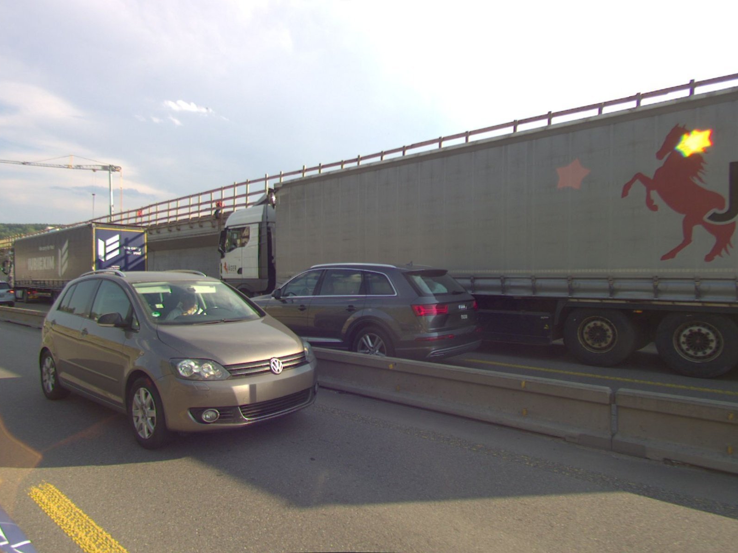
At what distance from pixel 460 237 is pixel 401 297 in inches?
119

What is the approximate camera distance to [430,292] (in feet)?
21.0

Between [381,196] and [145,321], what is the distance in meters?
6.42

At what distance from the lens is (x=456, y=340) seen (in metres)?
6.03

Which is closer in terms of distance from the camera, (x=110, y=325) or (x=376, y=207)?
(x=110, y=325)

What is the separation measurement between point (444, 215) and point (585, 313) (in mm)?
3085

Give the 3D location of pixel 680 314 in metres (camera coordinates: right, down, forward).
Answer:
(4.74, 0.56, 7.24)

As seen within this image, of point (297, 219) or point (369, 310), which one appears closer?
point (369, 310)

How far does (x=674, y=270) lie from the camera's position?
6.96 metres

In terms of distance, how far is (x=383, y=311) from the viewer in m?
6.60

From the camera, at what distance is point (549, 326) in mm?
8012

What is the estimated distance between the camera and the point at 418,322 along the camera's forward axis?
20.4 feet

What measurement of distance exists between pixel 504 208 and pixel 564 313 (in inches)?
82.6

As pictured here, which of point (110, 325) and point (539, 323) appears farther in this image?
point (539, 323)

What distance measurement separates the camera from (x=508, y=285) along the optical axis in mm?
8442

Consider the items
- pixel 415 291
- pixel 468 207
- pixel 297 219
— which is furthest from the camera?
pixel 297 219

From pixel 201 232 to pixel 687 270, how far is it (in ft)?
81.4

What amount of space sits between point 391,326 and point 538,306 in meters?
3.48

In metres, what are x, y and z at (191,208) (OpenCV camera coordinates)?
(-10.81, -4.04, 27.50)

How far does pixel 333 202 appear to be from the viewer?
1117cm

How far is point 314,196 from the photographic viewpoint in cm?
1154

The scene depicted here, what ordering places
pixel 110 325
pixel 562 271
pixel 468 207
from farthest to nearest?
1. pixel 468 207
2. pixel 562 271
3. pixel 110 325

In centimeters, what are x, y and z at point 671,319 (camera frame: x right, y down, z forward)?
(467, 65, 733)
